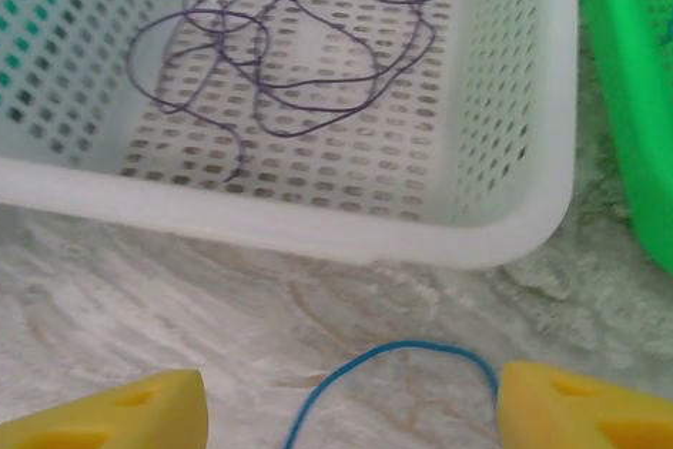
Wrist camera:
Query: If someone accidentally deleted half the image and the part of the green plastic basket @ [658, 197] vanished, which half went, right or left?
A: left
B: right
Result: B
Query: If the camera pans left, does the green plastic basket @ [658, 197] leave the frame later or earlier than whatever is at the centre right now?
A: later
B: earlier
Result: B
